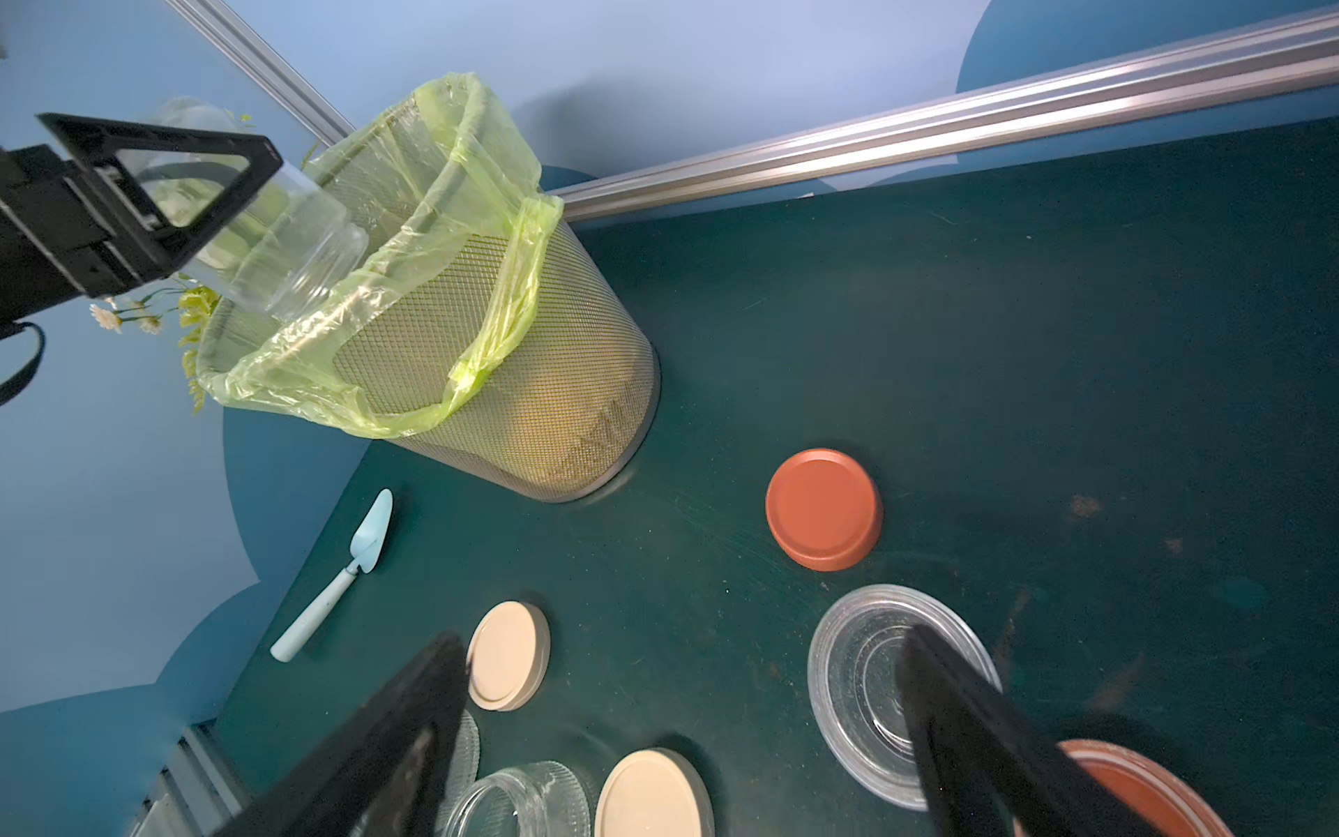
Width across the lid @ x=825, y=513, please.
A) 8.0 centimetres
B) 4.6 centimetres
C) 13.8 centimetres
A) 8.0 centimetres
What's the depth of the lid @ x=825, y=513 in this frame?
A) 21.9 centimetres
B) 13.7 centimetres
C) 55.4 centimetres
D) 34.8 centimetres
D) 34.8 centimetres
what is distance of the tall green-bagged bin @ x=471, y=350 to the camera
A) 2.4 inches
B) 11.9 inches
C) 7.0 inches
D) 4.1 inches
B) 11.9 inches
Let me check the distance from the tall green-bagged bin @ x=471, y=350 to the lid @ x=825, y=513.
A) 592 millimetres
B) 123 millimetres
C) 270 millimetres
C) 270 millimetres
